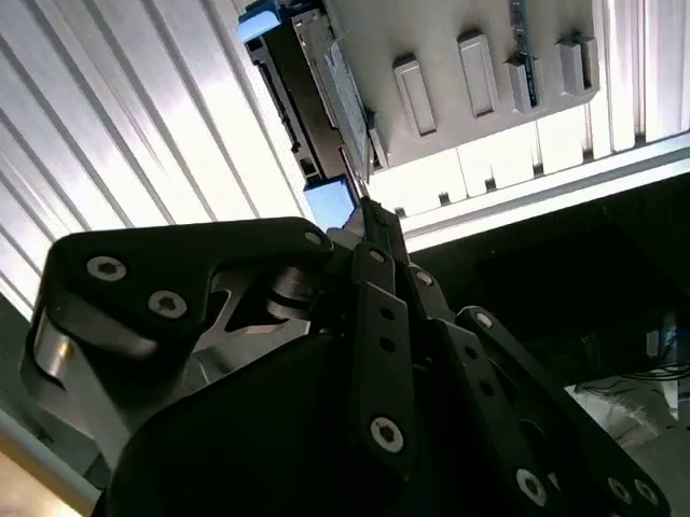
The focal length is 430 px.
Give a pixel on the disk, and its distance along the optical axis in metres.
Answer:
(318, 97), 0.179 metres

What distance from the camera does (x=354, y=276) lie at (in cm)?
10.7

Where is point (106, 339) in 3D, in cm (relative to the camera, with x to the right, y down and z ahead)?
(-3.9, 1.4, 7.0)

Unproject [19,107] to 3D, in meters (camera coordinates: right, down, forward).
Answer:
(-0.257, -0.119, 0.336)

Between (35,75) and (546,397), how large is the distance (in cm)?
40.0

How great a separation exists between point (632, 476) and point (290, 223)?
0.09 metres

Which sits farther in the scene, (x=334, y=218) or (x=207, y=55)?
(x=207, y=55)

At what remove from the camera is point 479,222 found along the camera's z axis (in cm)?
37.5

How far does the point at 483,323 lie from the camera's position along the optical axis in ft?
0.37

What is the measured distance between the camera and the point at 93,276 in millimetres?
71

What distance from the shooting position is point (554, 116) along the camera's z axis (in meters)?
0.33

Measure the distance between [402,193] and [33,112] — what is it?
30.5 cm

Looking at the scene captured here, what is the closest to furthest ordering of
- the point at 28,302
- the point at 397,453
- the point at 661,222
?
the point at 397,453
the point at 28,302
the point at 661,222

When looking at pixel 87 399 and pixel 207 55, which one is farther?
pixel 207 55

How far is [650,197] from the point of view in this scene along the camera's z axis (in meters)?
1.23

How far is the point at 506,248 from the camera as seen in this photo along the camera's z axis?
1.31 m

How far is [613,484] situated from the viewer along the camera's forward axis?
0.08 metres

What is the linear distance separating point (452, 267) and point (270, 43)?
124.3 cm
